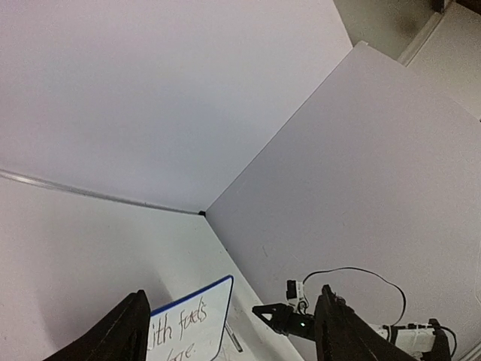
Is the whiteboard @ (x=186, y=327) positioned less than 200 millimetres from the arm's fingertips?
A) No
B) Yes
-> A
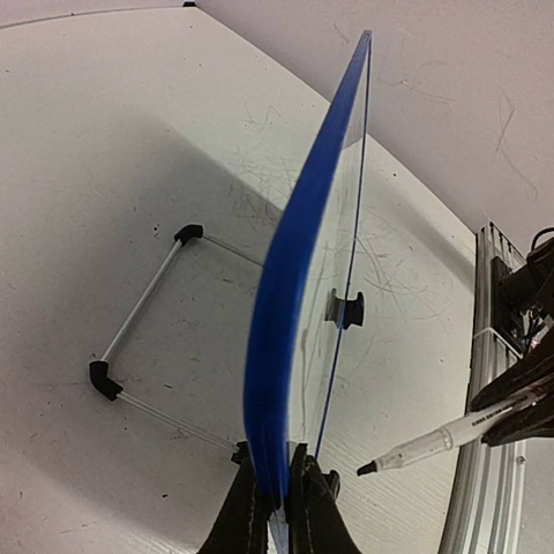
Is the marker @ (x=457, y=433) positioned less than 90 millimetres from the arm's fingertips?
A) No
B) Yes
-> B
